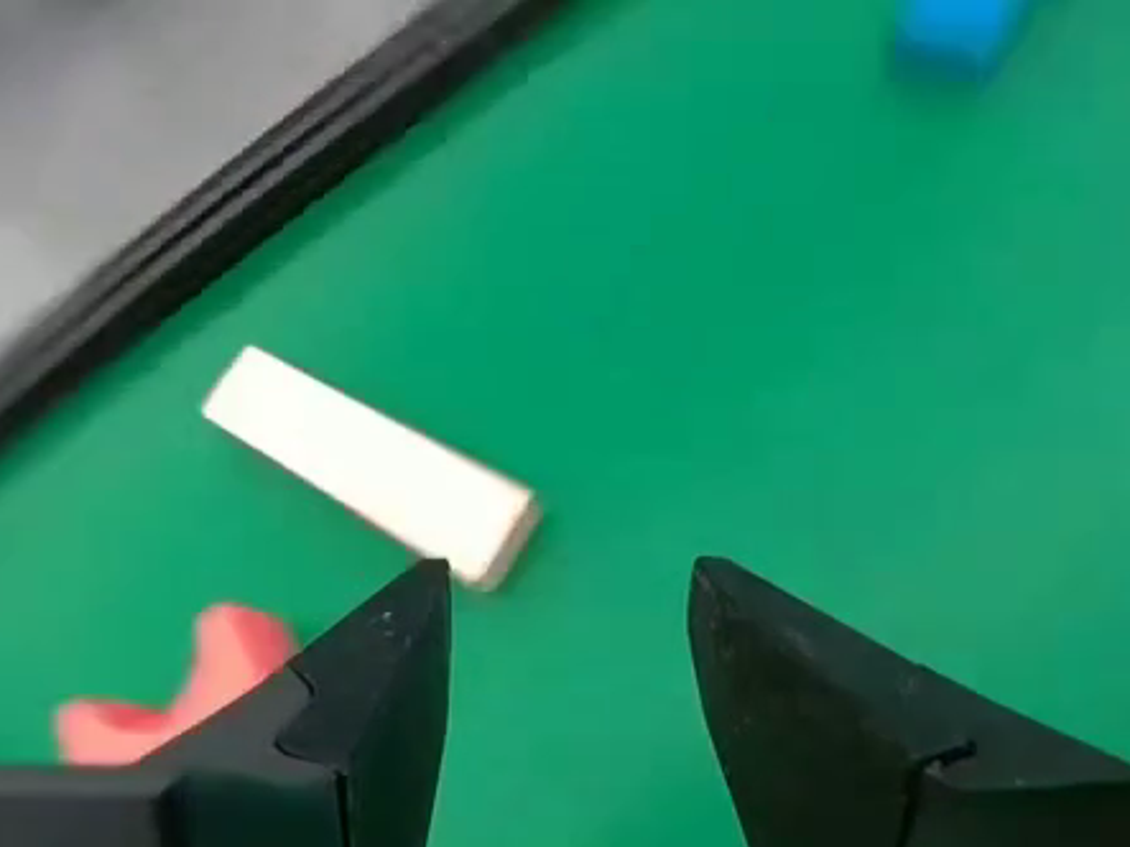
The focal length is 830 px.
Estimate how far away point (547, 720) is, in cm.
22.3
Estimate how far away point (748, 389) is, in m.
0.241
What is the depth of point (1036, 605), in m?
0.198
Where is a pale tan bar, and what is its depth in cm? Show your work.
Location: (373, 468)
Edges: (344, 505), (398, 421)
Size in pixels = √((398 − 344)² + (505 − 421)²) = 100 px
Physical size ≈ 3.1 cm
Distance = focal length × physical size ÷ size in pixels = 830 × 3.1 ÷ 100 = 25.7 cm
